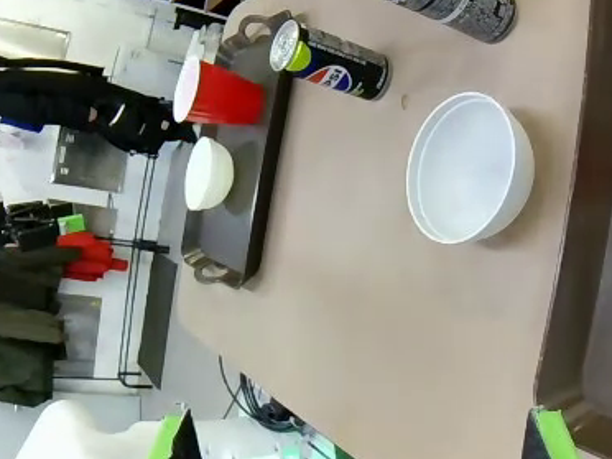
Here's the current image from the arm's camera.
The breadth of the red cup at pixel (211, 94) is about 7 centimetres.
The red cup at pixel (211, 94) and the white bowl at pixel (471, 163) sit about 43 centimetres from each other.
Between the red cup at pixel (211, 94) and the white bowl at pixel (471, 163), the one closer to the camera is the white bowl.
